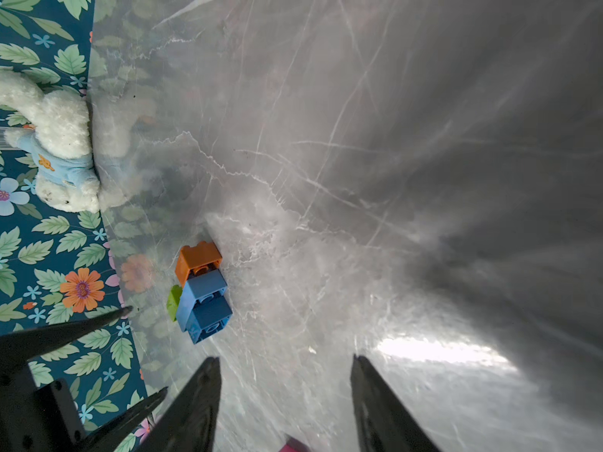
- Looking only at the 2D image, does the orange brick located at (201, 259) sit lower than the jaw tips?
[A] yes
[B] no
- B
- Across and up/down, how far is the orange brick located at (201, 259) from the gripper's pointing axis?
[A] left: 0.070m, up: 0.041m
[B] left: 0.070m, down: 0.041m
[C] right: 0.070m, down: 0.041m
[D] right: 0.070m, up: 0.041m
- B
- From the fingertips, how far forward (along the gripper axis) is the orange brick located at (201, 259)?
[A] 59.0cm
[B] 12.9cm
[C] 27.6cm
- B
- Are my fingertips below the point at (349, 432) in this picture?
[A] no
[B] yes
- A
